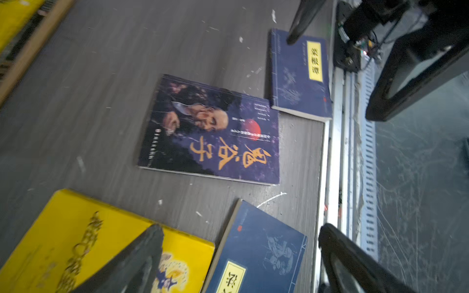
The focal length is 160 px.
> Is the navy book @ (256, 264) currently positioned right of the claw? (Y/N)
Y
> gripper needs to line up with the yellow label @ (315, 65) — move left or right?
Right
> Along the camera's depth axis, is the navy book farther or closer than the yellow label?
Closer
